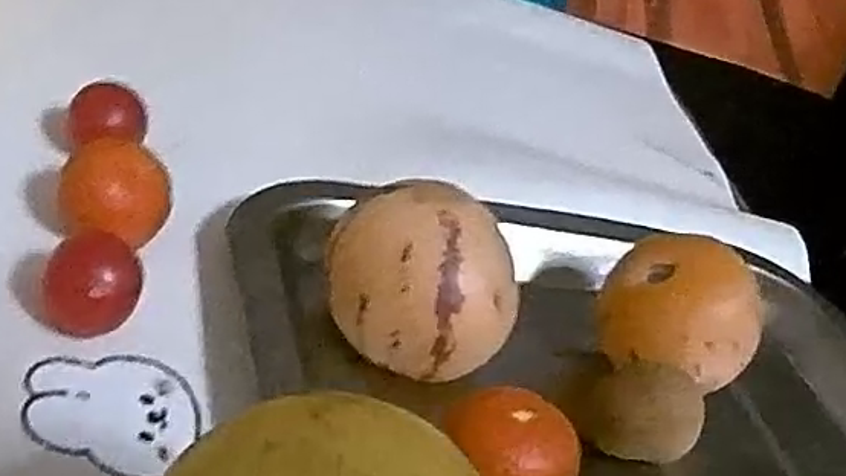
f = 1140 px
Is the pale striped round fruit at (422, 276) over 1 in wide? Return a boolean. True
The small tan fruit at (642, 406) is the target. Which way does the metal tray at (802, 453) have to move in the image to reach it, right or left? Left
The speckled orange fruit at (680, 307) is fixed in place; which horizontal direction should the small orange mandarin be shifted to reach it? Right
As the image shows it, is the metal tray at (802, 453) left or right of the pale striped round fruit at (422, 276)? Right
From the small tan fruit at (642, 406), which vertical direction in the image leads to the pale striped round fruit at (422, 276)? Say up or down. Up
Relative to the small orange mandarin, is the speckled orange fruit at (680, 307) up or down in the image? Up
